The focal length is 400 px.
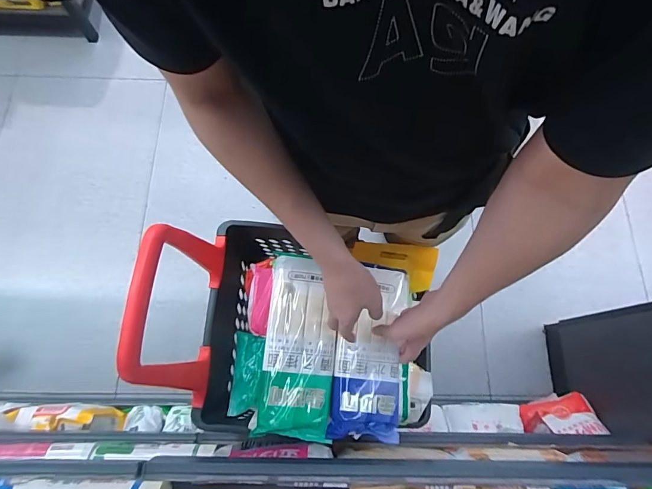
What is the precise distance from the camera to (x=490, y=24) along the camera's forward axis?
0.216 metres

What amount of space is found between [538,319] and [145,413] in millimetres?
1343

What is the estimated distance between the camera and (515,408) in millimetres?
1160

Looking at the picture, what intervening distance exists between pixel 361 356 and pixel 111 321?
48.66 inches

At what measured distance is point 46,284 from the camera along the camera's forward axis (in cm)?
149.7

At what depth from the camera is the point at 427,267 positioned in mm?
850

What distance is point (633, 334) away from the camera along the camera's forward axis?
43.04 inches

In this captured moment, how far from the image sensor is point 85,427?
3.277 ft

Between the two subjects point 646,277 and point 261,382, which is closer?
point 261,382

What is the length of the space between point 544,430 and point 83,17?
2.287m

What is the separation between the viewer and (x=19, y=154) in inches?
64.47

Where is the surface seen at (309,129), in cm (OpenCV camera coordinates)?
(-1.4, -9.7, 33.7)

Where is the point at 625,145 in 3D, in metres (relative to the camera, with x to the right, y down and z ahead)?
(0.195, -0.065, 0.260)

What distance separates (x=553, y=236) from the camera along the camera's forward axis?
33.1cm

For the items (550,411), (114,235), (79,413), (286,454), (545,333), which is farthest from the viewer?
(114,235)

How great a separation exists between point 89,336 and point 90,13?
1.387 m

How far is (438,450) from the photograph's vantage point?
2.843 feet

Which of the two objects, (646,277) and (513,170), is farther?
(646,277)

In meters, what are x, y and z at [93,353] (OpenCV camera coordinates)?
(-0.834, 0.390, 1.472)

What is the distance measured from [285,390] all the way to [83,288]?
1229 millimetres

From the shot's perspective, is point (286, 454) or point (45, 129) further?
point (45, 129)

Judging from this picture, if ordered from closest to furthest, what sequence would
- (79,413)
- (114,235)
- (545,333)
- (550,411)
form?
(79,413) < (550,411) < (545,333) < (114,235)

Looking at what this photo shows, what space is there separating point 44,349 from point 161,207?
0.635 meters
